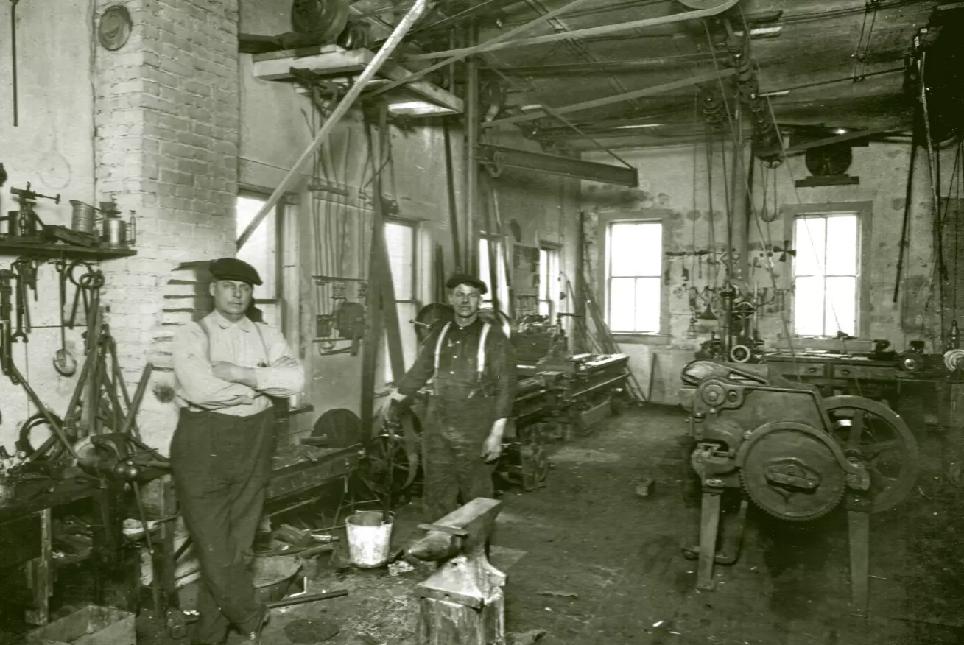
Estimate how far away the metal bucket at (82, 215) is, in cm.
434.8
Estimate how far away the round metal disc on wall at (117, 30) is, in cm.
458.2
